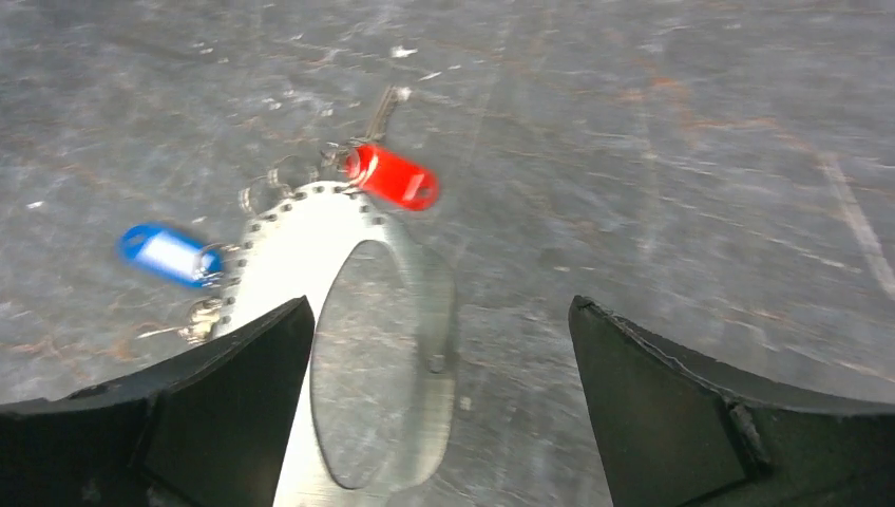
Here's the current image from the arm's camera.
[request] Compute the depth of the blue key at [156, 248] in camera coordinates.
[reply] The depth is 0.226 meters.
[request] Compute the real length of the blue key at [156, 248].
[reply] Probably 0.049 meters.
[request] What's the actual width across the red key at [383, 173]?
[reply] roughly 0.023 meters
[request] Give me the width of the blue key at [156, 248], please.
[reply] 0.024 meters or so.
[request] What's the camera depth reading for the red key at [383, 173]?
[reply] It's about 0.231 meters away.
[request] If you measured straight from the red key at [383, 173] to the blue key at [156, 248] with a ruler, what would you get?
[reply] Somewhere around 0.119 meters.
